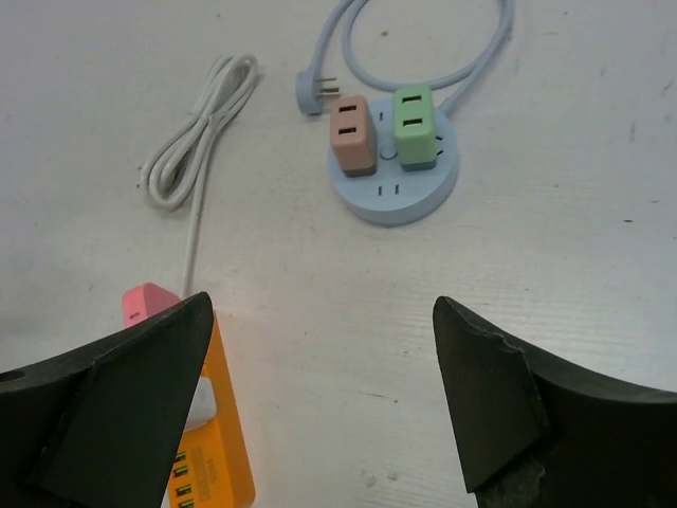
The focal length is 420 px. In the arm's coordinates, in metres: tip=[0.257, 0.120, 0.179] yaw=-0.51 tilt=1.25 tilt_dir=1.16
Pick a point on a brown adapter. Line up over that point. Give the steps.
Brown adapter: pixel (352, 133)
Going straight down, the gripper lands at: (401, 359)
Error right in the picture ≈ -0.013 m
Error up in the picture ≈ 0.140 m
Picture right, in the arm's axes = (cos(yaw), sin(yaw)) = (cos(-0.51), sin(-0.51)) = (0.873, -0.488)
Picture up, in the arm's axes = (-sin(yaw), cos(yaw)) = (0.488, 0.873)
Move = error right × picture right + error up × picture up = -0.013 × (0.873, -0.488) + 0.140 × (0.488, 0.873) = (0.057, 0.129) m
Target = tip + move = (0.257, 0.120) + (0.057, 0.129) = (0.314, 0.249) m
Length of the move = √(0.057² + 0.129²) = 0.141 m
Already lined up (within 0.02 m)? 0.141 ≥ 0.02, so no
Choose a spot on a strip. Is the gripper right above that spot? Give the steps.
Strip: pixel (225, 450)
Going straight down, the gripper lands at: (401, 359)
Error right in the picture ≈ -0.122 m
Error up in the picture ≈ -0.063 m
Picture right, in the arm's axes = (cos(yaw), sin(yaw)) = (cos(-0.51), sin(-0.51)) = (0.873, -0.488)
Picture up, in the arm's axes = (-sin(yaw), cos(yaw)) = (0.488, 0.873)
Move = error right × picture right + error up × picture up = -0.122 × (0.873, -0.488) + (-0.063) × (0.488, 0.873) = (-0.137, 0.005) m
Target = tip + move = (0.257, 0.120) + (-0.137, 0.005) = (0.120, 0.125) m
Length of the move = √((-0.137)² + 0.005²) = 0.137 m
Lined up (within 0.02 m)? 0.137 ≥ 0.02, so no
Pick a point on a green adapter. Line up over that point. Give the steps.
Green adapter: pixel (415, 126)
Going straight down, the gripper lands at: (401, 359)
Error right in the picture ≈ 0.029 m
Error up in the picture ≈ 0.137 m
Picture right, in the arm's axes = (cos(yaw), sin(yaw)) = (cos(-0.51), sin(-0.51)) = (0.873, -0.488)
Picture up, in the arm's axes = (-sin(yaw), cos(yaw)) = (0.488, 0.873)
Move = error right × picture right + error up × picture up = 0.029 × (0.873, -0.488) + 0.137 × (0.488, 0.873) = (0.092, 0.105) m
Target = tip + move = (0.257, 0.120) + (0.092, 0.105) = (0.349, 0.225) m
Length of the move = √(0.092² + 0.105²) = 0.140 m
Already lined up (within 0.02 m)? 0.140 ≥ 0.02, so no
